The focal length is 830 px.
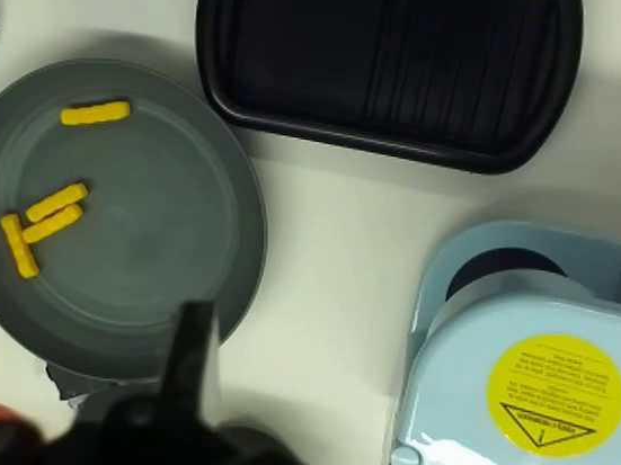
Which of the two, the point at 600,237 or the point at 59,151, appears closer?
the point at 600,237

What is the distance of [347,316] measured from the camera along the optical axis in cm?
64.5

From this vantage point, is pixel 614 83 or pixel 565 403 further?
pixel 614 83

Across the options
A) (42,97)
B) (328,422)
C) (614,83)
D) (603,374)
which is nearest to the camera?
(603,374)

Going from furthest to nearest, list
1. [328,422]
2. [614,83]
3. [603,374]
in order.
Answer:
1. [328,422]
2. [614,83]
3. [603,374]

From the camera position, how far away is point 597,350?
0.404 m

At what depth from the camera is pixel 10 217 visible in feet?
2.141

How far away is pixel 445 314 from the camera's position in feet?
1.438

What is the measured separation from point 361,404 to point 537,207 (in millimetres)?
208

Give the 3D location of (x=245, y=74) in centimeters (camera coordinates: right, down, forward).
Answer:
(-4.8, -11.5, 60.1)

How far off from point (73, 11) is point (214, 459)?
0.572 meters

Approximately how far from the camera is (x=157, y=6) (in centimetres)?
60.1

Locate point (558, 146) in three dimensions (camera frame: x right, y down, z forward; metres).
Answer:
(0.173, -0.060, 0.585)

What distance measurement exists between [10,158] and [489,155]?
0.367m

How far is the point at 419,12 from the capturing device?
0.567 meters

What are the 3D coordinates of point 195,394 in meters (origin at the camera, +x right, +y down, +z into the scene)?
(-0.018, 0.025, 0.126)

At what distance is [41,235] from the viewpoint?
0.653 m

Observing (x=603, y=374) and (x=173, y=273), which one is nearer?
(x=603, y=374)

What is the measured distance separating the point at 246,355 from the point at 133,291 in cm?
10.5

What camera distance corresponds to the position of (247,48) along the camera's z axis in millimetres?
595

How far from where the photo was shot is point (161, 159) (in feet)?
2.077

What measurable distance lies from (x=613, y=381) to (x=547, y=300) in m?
0.050

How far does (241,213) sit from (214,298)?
7.3cm
